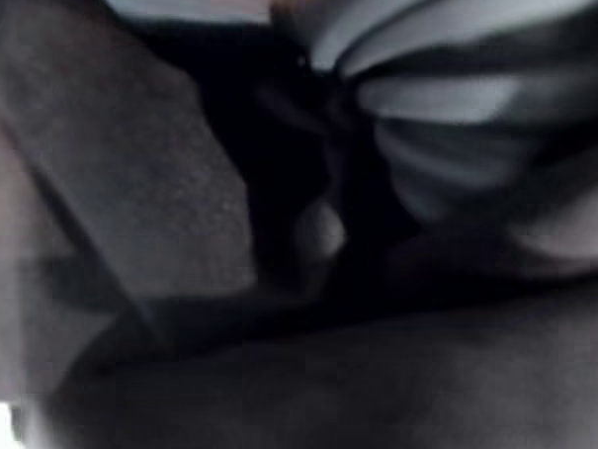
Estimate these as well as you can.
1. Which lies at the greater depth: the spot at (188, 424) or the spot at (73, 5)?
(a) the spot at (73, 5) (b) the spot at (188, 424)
(a)
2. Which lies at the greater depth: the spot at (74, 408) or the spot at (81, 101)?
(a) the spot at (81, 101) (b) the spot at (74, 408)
(a)
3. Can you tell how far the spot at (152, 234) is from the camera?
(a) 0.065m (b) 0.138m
(a)
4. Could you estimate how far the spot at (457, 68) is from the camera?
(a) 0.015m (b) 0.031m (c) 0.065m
(c)
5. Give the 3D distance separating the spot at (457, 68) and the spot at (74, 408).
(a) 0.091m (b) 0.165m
(a)
